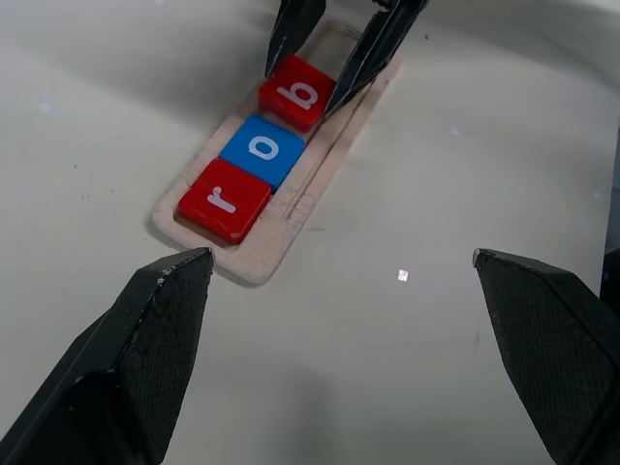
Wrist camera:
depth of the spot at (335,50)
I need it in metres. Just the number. 0.223
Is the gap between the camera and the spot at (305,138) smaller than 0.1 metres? Nope
